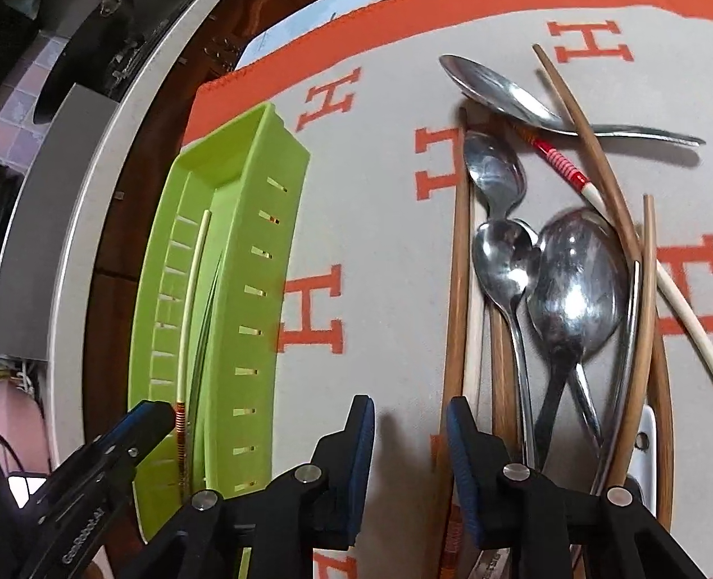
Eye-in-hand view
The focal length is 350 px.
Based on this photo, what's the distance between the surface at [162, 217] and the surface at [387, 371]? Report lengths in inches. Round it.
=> 8 inches
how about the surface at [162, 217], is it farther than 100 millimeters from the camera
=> Yes
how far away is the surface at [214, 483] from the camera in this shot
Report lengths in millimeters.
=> 136 millimeters
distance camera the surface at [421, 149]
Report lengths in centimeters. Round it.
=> 16 centimeters
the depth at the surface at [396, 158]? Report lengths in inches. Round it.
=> 7 inches
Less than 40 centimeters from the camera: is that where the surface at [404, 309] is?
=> Yes
